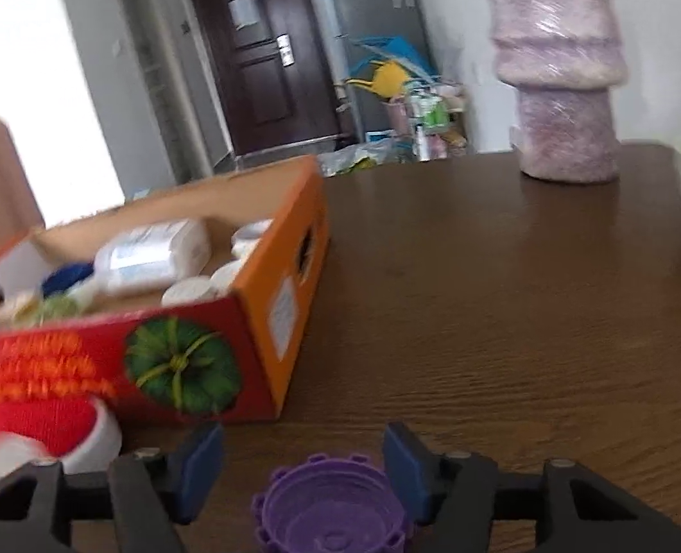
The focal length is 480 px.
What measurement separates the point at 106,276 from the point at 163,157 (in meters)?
3.276

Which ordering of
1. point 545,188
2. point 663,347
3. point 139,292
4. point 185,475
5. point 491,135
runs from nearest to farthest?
point 185,475 → point 663,347 → point 139,292 → point 545,188 → point 491,135

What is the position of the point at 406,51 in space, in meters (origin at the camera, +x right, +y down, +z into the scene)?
(0.356, -1.176, 2.276)

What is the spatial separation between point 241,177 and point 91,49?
282.2cm

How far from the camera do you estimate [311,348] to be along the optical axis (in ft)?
0.863

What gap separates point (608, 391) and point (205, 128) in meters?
4.437

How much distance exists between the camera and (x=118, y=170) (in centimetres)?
267.3

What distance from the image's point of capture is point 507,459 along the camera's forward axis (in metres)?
0.169

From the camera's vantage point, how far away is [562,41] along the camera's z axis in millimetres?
342

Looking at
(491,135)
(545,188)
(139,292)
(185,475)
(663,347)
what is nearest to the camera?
(185,475)

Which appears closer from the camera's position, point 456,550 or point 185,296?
point 456,550

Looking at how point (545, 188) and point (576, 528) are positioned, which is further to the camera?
point (545, 188)

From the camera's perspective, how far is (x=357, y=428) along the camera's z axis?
0.201 meters

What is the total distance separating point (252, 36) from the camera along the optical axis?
13.680 feet

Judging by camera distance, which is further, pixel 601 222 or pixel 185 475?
pixel 601 222

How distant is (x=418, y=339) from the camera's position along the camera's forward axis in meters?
0.251

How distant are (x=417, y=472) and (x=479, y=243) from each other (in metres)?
0.262

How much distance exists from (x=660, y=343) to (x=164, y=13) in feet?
14.514

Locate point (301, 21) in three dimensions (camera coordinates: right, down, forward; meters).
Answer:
(-0.324, -2.451, 4.100)

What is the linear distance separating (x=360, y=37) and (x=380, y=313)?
2783mm

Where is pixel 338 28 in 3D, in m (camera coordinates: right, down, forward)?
(0.011, -1.513, 2.632)

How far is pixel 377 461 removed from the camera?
0.599ft

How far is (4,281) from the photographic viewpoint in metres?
0.381
